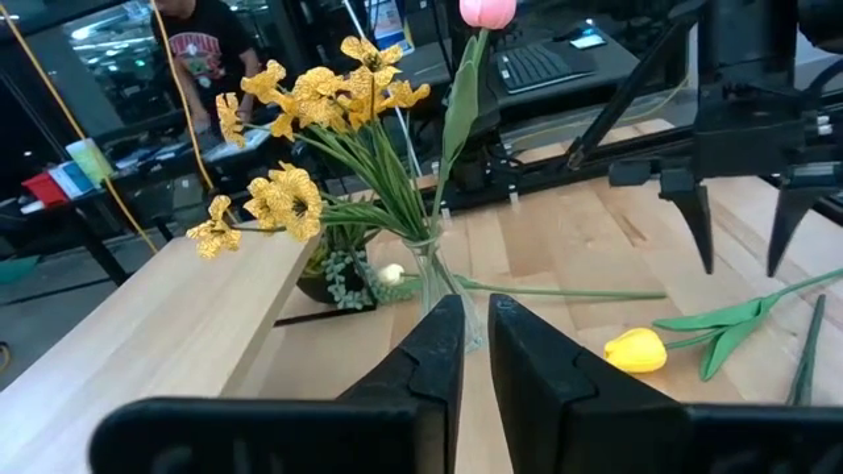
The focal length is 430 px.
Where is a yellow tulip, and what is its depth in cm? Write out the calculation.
Position in the image: (636, 353)
Opposite edges: (605, 350), (665, 350)
Apparent span = 665 - 605 = 60 px
Real span: about 4.4 cm
Distance = focal length * real span / apparent span = 430 * 4.4 / 60 = 31.5 cm
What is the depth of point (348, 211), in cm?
32.1
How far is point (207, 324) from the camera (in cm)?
30.5
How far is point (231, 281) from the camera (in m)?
0.351
